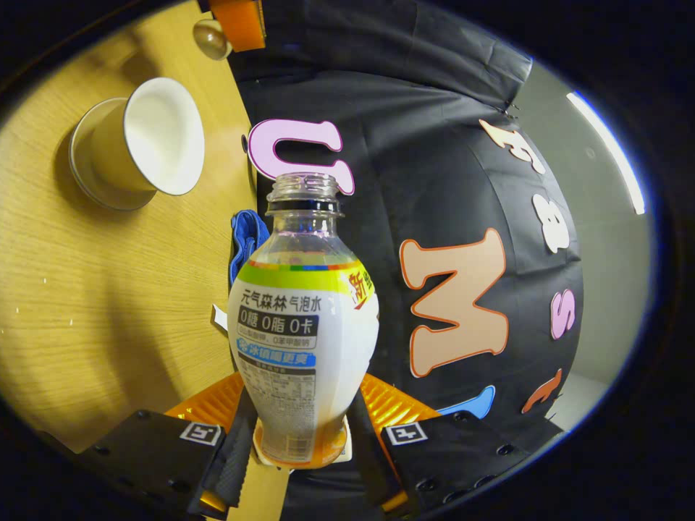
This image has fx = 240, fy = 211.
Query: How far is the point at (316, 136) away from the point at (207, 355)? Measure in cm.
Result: Somewhere around 72.2 centimeters.
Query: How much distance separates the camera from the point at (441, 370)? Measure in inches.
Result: 21.2 inches from the camera.
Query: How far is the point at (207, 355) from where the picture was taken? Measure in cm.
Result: That's 22.2 centimeters.
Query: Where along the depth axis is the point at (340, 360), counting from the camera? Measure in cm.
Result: 7.3 centimeters or so.
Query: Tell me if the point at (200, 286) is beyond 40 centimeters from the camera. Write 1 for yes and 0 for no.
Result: 0
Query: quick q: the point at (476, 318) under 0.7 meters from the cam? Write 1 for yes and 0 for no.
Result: 1
